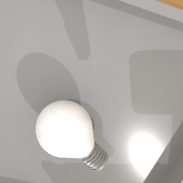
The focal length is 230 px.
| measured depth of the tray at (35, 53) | 0.145 m |
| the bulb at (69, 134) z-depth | 0.134 m |
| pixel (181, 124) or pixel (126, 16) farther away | Pixel (181, 124) |
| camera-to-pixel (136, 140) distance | 0.185 m |
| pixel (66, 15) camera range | 0.137 m |
